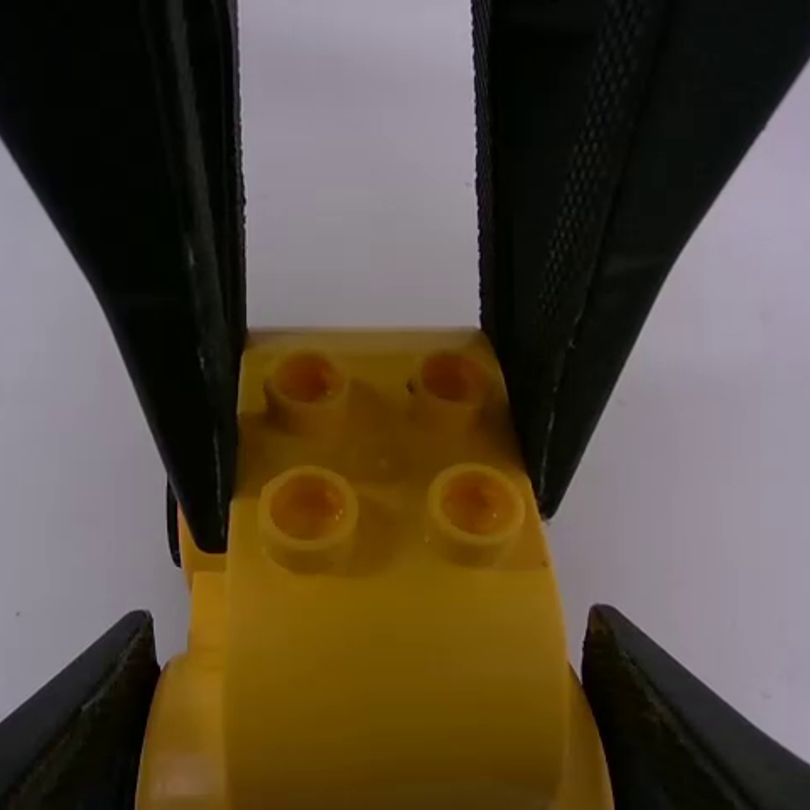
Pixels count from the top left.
How far do the arm's fingertips sit from the curved yellow plastic block @ column 375, row 662?
roughly 37 mm

